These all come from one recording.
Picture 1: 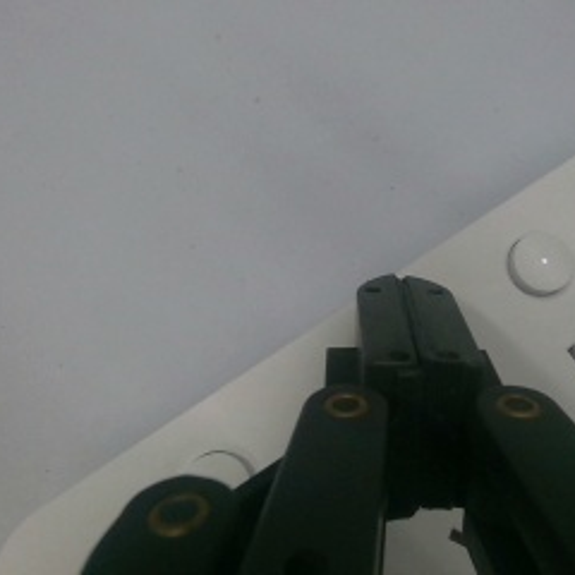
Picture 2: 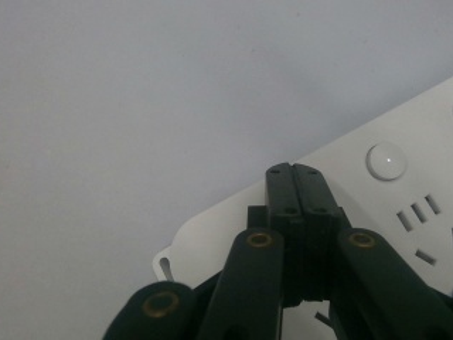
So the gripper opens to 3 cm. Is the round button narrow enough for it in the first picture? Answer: yep
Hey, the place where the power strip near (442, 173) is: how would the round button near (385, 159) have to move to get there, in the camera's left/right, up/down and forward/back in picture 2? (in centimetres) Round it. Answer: right 2 cm, then down 1 cm, then forward 0 cm
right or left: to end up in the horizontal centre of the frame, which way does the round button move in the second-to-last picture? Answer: left
